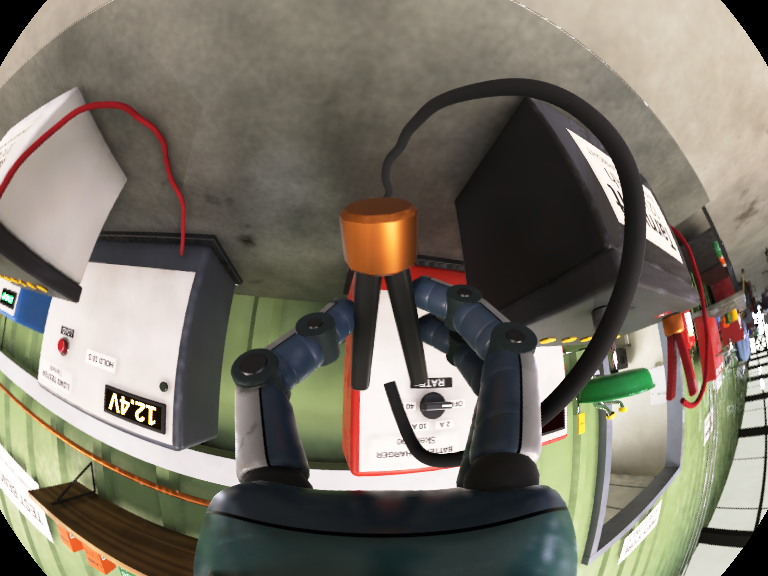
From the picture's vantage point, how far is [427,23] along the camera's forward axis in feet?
0.413

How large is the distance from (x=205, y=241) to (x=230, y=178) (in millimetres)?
168

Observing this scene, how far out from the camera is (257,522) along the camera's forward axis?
2.7 centimetres

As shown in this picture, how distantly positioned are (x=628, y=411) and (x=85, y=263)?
4469mm

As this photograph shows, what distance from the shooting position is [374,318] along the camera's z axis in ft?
0.353

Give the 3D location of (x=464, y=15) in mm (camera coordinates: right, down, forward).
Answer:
(59, -199, 115)

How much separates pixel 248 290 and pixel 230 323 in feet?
0.524

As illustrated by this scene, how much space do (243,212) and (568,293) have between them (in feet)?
1.287

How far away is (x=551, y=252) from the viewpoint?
0.513 ft

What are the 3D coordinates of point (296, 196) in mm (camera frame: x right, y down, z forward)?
(-112, -118, 317)

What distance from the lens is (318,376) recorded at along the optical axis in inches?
27.65

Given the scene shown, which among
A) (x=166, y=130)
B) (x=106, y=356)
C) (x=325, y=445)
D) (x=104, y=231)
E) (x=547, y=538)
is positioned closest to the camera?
(x=547, y=538)

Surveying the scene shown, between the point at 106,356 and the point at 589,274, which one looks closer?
the point at 589,274

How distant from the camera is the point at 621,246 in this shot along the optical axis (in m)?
0.114

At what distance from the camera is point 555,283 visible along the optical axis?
148mm

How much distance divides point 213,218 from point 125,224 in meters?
0.222

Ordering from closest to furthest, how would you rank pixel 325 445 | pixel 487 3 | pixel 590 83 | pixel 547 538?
pixel 547 538 < pixel 487 3 < pixel 590 83 < pixel 325 445

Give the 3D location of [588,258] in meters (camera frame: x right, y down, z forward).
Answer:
(0.121, -0.017, 0.125)

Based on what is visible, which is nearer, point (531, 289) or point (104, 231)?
point (531, 289)

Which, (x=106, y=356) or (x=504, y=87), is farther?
(x=106, y=356)

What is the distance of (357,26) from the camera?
130mm

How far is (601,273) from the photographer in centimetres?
11.2

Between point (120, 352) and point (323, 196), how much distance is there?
1.389 ft
